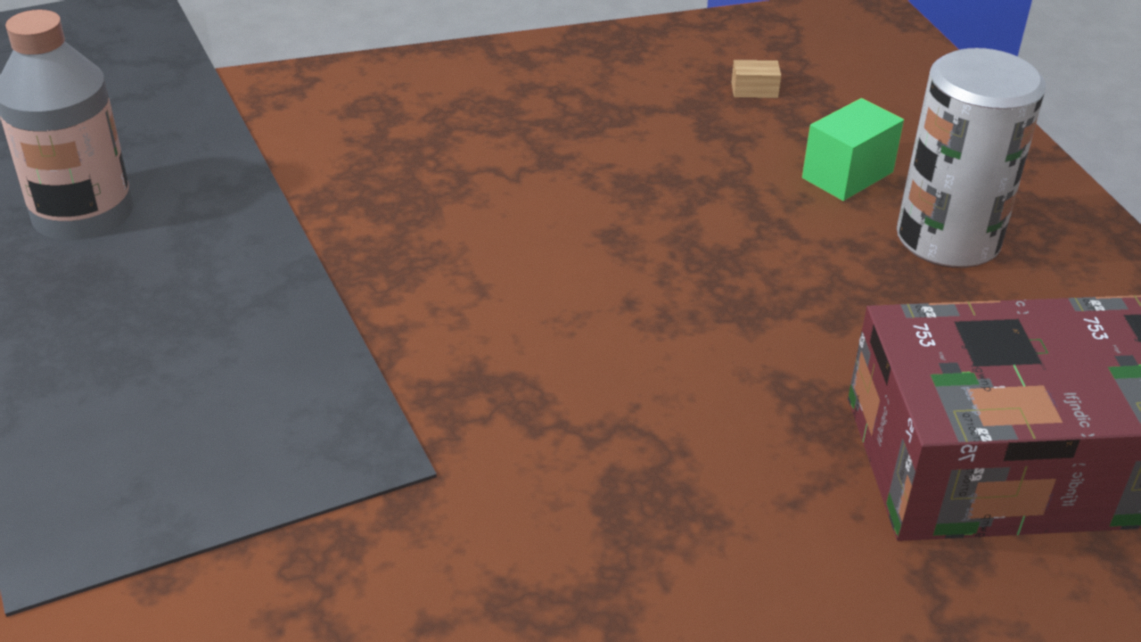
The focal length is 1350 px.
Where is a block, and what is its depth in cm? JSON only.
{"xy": [756, 78], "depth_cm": 98.8}
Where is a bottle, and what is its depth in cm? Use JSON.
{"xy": [61, 133], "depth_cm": 79.6}
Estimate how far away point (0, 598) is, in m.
0.633
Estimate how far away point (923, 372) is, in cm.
66.5
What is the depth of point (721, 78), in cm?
101.8
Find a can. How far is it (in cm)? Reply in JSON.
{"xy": [969, 156], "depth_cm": 78.7}
